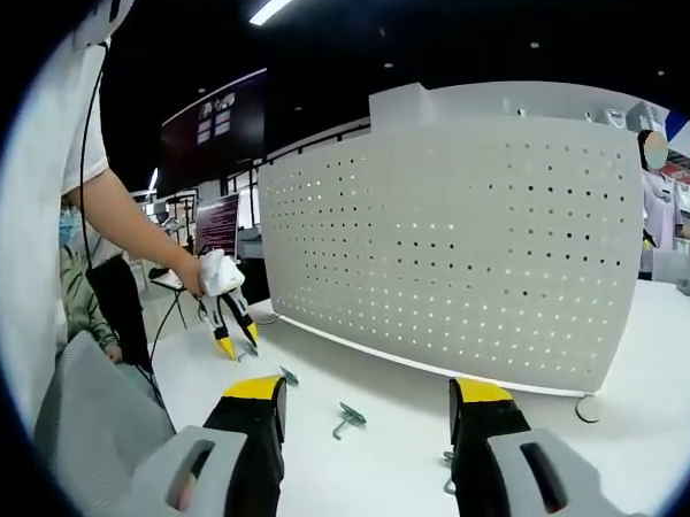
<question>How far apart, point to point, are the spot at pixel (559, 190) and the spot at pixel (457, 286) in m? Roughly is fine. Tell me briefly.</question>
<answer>roughly 0.19 m</answer>
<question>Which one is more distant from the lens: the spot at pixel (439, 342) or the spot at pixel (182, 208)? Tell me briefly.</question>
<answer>I think the spot at pixel (182, 208).</answer>
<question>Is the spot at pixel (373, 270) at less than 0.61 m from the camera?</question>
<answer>Yes.</answer>
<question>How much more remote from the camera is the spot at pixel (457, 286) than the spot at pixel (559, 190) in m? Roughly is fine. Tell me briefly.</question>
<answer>Looks like 0.11 m.</answer>
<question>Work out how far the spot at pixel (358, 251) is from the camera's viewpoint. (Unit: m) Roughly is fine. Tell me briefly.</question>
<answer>0.39 m, roughly.</answer>
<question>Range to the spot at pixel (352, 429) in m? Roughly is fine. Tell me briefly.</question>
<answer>Maybe 0.25 m.</answer>
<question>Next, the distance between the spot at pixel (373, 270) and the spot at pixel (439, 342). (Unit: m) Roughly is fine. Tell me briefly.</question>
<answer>About 0.15 m, straight-line.</answer>
